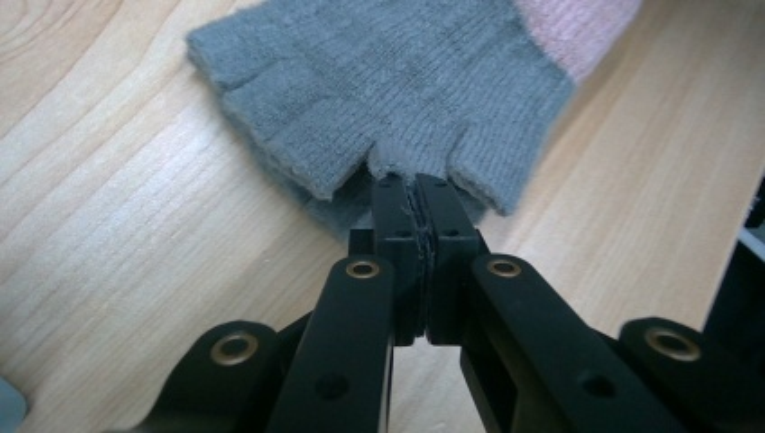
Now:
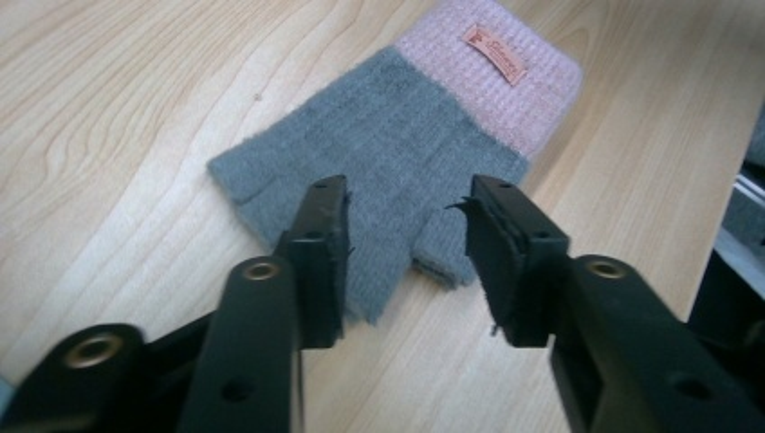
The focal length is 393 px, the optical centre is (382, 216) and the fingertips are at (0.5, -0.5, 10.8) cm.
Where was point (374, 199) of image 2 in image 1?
[403, 95]
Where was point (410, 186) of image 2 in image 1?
[447, 87]
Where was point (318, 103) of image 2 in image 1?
out of view
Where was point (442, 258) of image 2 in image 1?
[483, 179]
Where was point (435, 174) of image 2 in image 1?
[474, 80]
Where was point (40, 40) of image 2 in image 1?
out of view
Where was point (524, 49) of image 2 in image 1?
out of view
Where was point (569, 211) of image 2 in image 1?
[601, 155]
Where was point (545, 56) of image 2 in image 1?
out of view
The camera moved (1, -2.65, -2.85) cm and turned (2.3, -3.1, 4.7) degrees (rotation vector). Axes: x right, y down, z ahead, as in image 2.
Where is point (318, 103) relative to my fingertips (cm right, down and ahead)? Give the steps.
Match in image 1: out of view, so can't triangulate
Depth ≈ 18.3 cm
Right of the camera = (x - centre x) × depth / focal length = (318 - 382) × 18.3 / 393 = -3.0 cm
Down from the camera = (y - centre y) × depth / focal length = (103 - 216) × 18.3 / 393 = -5.3 cm
Offset = (right, down, depth) - fingertips = (-3.0, -5.3, 18.3) - (0.5, -0.5, 10.8) = (-3.5, -4.8, 7.5) cm
Would the fingertips close on that exact spot? no
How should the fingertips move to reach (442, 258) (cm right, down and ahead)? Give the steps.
Match in image 1: (483, 179)
Lens distortion: small
Corrected for the turn = (483, 179) rotated by (-2.3, 3.1, -4.7) degrees = (503, 185)
Shift in y = 185 - 258 = -73 px
Pixels from centre = 185 - 216 = -31 px
Depth = (focal length × move down - pixels from centre × move ahead) / shift = (393 × (-2.65) - (-31) × (-2.85)) / (-73) = (-1041.45 - 88.35) / (-73) = -1129.8 / (-73) = 15.5 cm
Right of the camera = (x - centre x) × depth / focal length = (442 - 382) × 15.5 / 393 = 2.4 cm
Down from the camera = (y - centre y) × depth / focal length = (258 - 216) × 15.5 / 393 = 1.7 cm
Offset = (right, down, depth) - fingertips = (2.4, 1.7, 15.5) - (0.5, -0.5, 10.8) = (1.9, 2.2, 4.7) cm
Would the fingertips close on that exact spot? no
